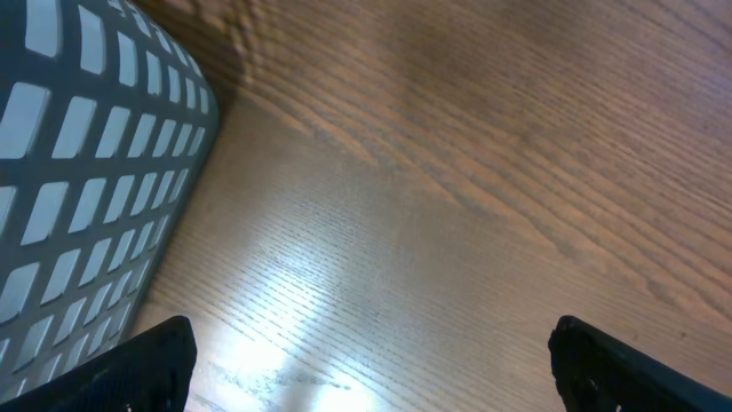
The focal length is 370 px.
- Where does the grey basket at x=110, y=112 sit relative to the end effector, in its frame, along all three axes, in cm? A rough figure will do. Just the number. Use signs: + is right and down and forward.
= -11, -4, 8
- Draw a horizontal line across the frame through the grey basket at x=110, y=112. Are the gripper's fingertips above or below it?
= below
